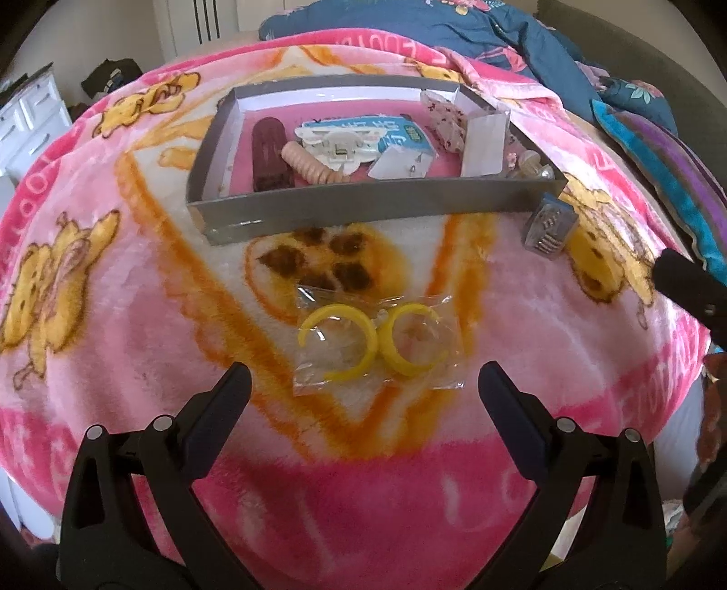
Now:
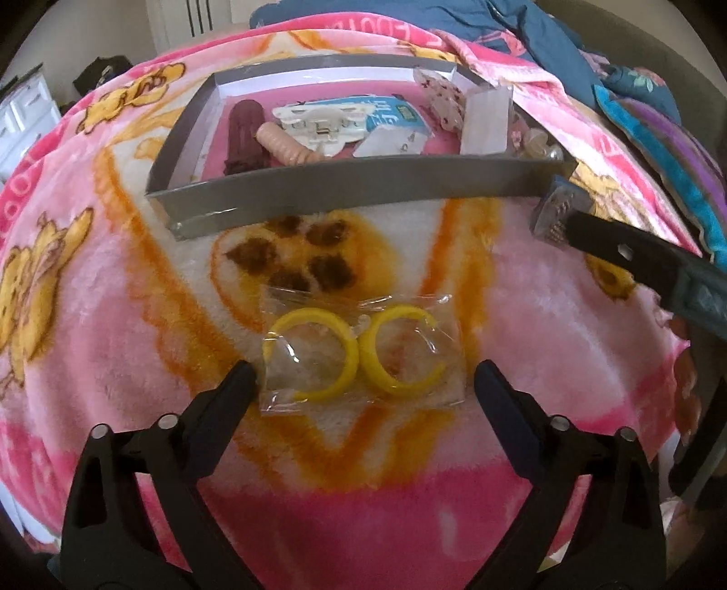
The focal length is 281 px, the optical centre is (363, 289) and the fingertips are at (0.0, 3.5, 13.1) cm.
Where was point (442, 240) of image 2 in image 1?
[444, 251]
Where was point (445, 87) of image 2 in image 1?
[449, 110]
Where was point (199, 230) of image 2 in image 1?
[232, 237]
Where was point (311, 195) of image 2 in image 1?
[333, 211]
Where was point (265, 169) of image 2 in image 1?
[294, 187]
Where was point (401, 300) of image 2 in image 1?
[411, 299]
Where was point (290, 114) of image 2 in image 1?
[311, 134]
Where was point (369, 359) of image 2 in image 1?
[386, 346]
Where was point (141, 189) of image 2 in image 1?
[170, 195]
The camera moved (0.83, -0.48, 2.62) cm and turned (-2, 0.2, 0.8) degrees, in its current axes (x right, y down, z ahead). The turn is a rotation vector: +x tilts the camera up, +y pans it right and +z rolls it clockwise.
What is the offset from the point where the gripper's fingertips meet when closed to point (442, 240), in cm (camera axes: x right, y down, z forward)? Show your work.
Match in image 1: (444, 251)
Lens distortion: small
Corrected for the turn = (444, 251) rotated by (2, -0.2, -0.8) degrees = (443, 240)
Parallax in x = 443 - 442 = 1 px, too small to triangulate
Estimated depth ~ 15.1 cm
Right of the camera ~ 4.4 cm
Down from the camera ~ -2.7 cm
From the fingertips = (right, down, depth) - fingertips = (4.4, -2.7, 15.1) - (0.0, 3.5, 13.1) = (4.4, -6.2, 2.0) cm
Between the fingers? no
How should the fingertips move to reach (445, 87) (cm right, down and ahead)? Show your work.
Match in image 1: (449, 110)
Lens distortion: too large to triangulate
Estimated depth ~ 19.4 cm
Right of the camera ~ 7.3 cm
Down from the camera ~ -18.0 cm
From the fingertips = (right, down, depth) - fingertips = (7.3, -18.0, 19.4) - (0.0, 3.5, 13.1) = (7.3, -21.5, 6.3) cm
Between the fingers? no
